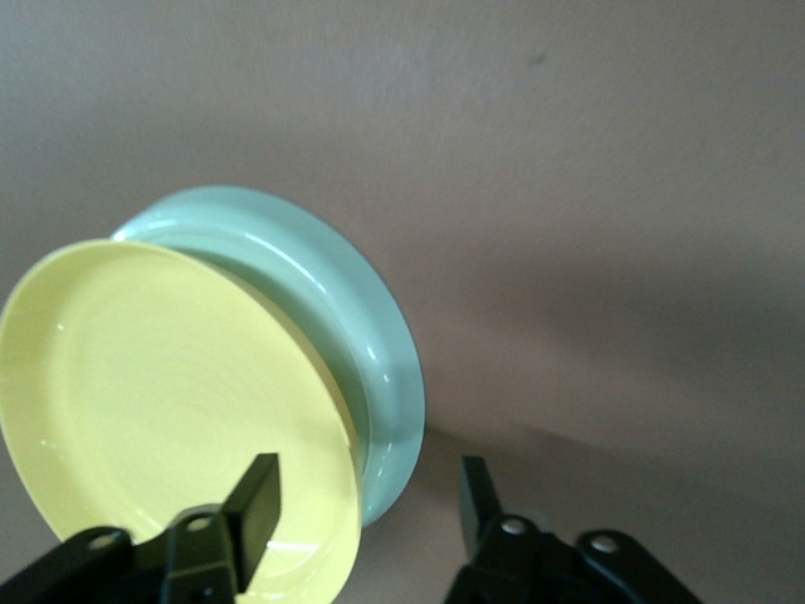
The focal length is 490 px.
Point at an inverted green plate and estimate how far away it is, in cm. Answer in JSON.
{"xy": [372, 334], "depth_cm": 19.1}
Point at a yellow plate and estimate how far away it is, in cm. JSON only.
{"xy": [164, 403], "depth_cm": 22.4}
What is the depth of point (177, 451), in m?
0.23
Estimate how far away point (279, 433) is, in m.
0.21
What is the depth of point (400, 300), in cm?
19.6
